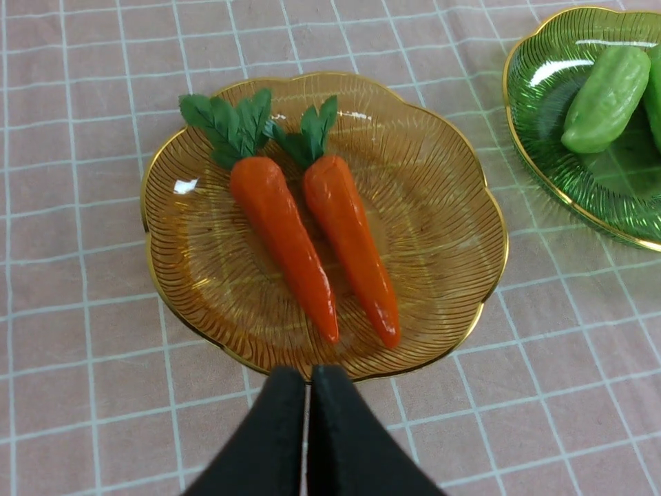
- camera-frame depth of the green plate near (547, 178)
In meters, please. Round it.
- ~0.47 meters
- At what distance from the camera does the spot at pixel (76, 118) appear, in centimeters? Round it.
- ~47 centimeters
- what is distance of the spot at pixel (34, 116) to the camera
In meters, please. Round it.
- ~0.47 meters
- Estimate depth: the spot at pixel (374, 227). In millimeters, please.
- ~458 millimeters
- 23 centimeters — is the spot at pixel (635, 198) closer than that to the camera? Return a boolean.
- false
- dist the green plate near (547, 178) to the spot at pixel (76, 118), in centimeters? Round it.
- ~36 centimeters
